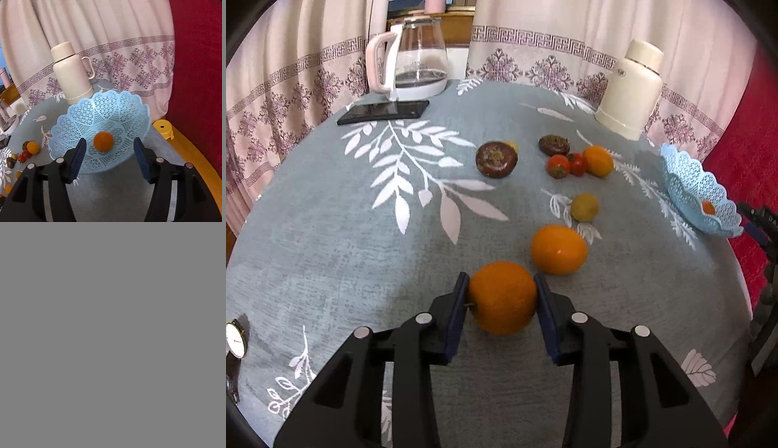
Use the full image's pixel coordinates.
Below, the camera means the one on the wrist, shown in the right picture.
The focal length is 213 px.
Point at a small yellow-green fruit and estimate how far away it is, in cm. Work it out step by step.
Position in the image: (585, 207)
Edge pixels: (583, 192), (583, 223)
Span in the image = 223 − 192 = 31 px
Actual span ≈ 2.8 cm
Distance = focal length × actual span ÷ span in the image = 213 × 2.8 ÷ 31 = 19.2 cm
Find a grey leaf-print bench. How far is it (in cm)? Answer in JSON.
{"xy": [330, 241], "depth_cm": 13.7}
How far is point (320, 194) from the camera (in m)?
0.166
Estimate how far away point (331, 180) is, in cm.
18.2
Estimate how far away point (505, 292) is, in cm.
9.9
